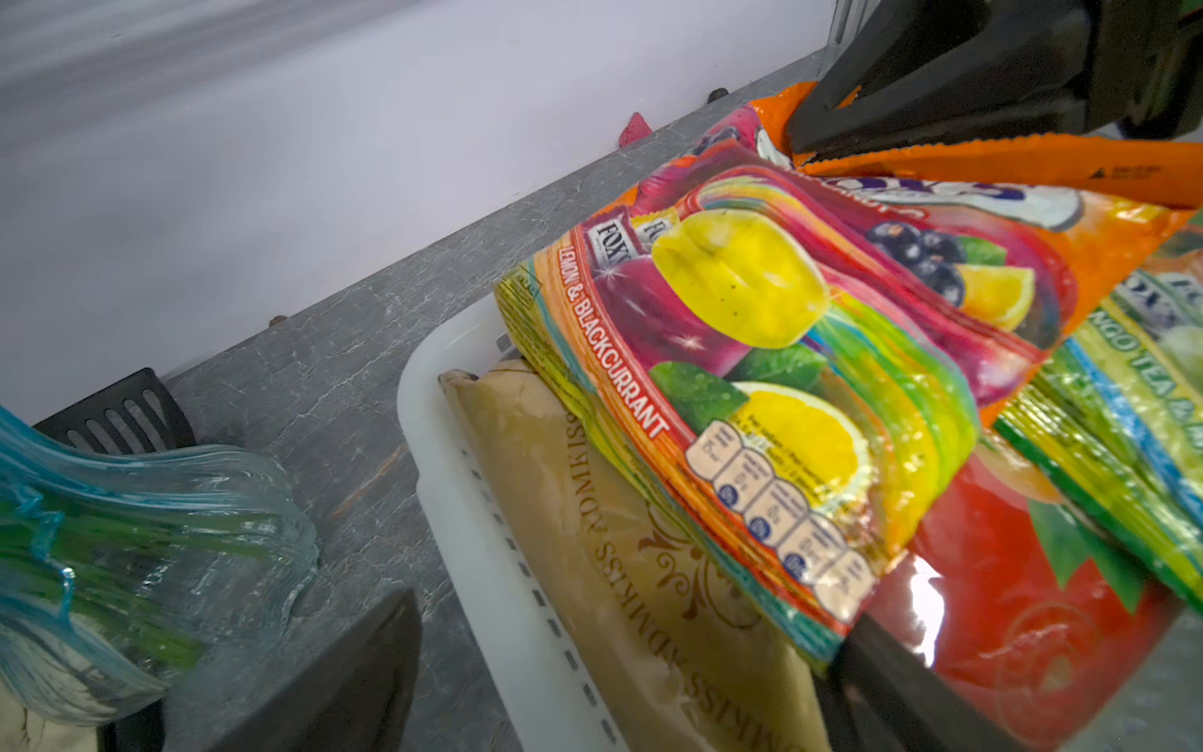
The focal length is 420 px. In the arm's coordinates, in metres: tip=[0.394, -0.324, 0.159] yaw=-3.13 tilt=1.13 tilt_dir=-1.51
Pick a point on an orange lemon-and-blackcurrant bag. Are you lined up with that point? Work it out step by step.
Orange lemon-and-blackcurrant bag: pixel (750, 366)
Spot straight below the gripper: (618, 628)
Offset right in the image: about 0.035 m
Offset up in the image: about 0.041 m
Image right, in the arm's axes = (cos(yaw), sin(yaw)) = (cos(-3.13), sin(-3.13)) = (-1.000, -0.012)
Image up, in the arm's axes = (-sin(yaw), cos(yaw)) = (0.012, -1.000)
Move = offset right * image right + offset up * image up = 0.035 * (-1.000, -0.012) + 0.041 * (0.012, -1.000) = (-0.035, -0.041) m
New position = tip + move = (0.394, -0.324) + (-0.035, -0.041) = (0.359, -0.365) m
Distance to move = sqrt((-0.035)^2 + (-0.041)^2) = 0.054 m
Lined up (within 0.02 m)? 0.054 >= 0.02, so no
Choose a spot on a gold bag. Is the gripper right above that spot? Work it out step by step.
Gold bag: pixel (618, 554)
Spot straight below the gripper: (618, 628)
Offset right in the image: about 0.001 m
Offset up in the image: about 0.017 m
Image right, in the arm's axes = (cos(yaw), sin(yaw)) = (cos(-3.13), sin(-3.13)) = (-1.000, -0.012)
Image up, in the arm's axes = (-sin(yaw), cos(yaw)) = (0.012, -1.000)
Move = offset right * image right + offset up * image up = 0.001 * (-1.000, -0.012) + 0.017 * (0.012, -1.000) = (-0.001, -0.017) m
New position = tip + move = (0.394, -0.324) + (-0.001, -0.017) = (0.393, -0.341) m
Distance to move = sqrt((-0.001)^2 + (-0.017)^2) = 0.017 m
Lined up (within 0.02 m)? 0.017 < 0.02, so yes
